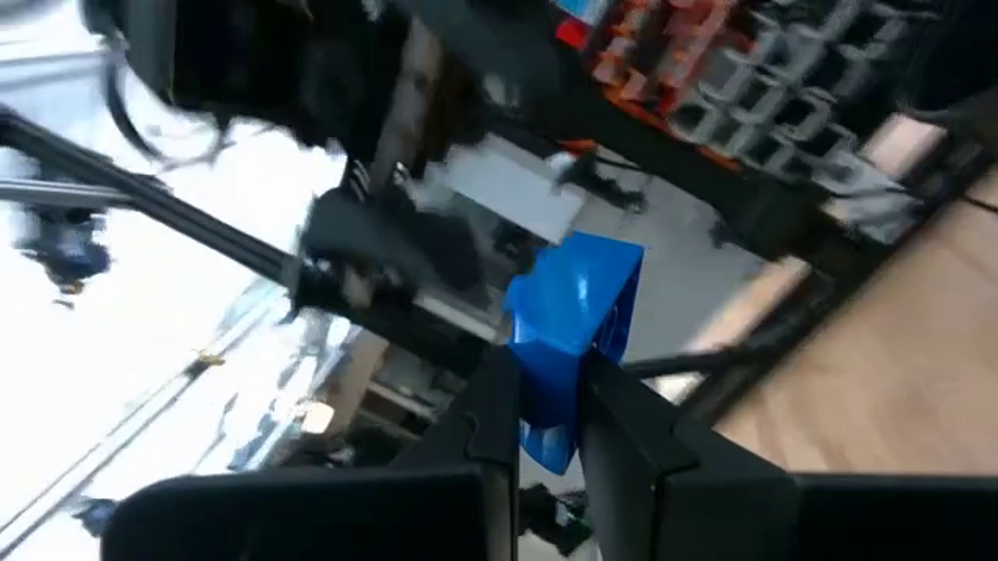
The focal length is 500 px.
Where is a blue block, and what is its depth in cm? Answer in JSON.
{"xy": [569, 301], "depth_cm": 10.3}
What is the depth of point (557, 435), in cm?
10.2
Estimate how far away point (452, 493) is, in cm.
3.4
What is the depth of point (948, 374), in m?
0.397
